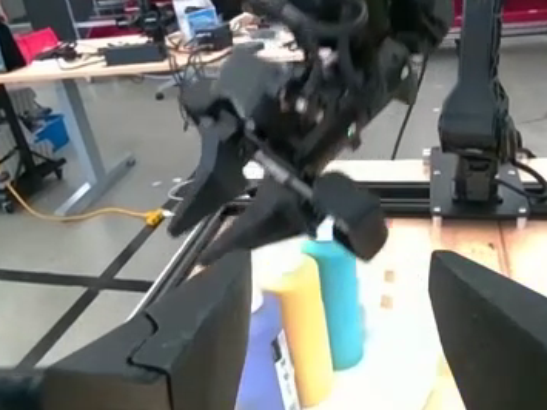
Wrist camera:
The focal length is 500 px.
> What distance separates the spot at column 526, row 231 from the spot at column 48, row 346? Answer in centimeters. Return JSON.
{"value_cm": 173.9}
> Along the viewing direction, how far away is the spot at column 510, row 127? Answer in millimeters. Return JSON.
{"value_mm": 621}
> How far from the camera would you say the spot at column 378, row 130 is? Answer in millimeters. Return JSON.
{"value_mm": 3187}
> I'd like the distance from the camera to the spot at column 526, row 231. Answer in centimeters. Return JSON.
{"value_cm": 62.4}
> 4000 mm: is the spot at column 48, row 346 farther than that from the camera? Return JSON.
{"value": false}
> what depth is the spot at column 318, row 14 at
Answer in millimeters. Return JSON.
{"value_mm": 305}
